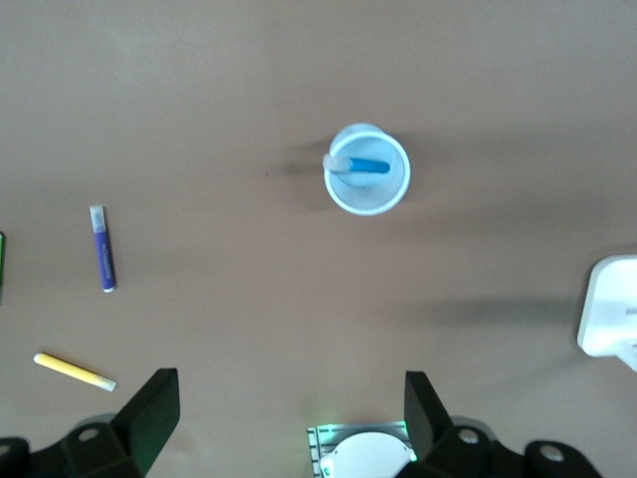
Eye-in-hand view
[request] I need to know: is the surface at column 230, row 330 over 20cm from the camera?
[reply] yes
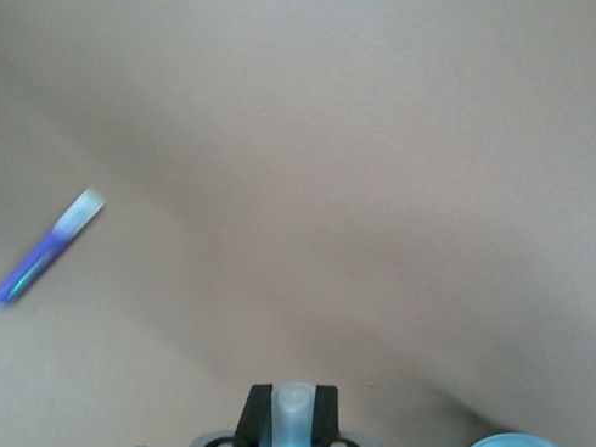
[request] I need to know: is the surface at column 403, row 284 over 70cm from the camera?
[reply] no
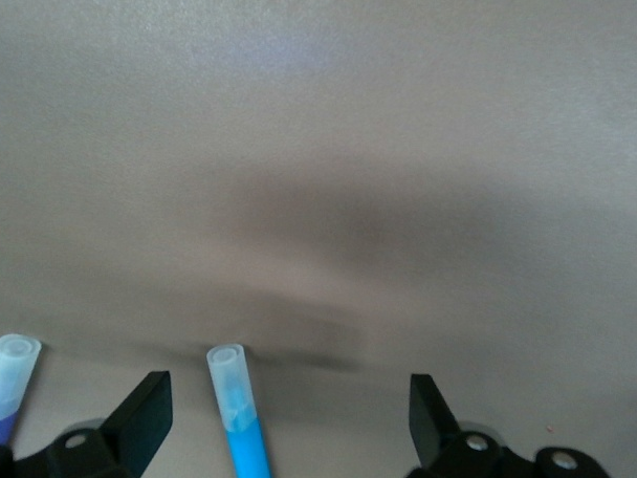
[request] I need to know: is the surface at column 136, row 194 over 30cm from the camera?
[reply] no
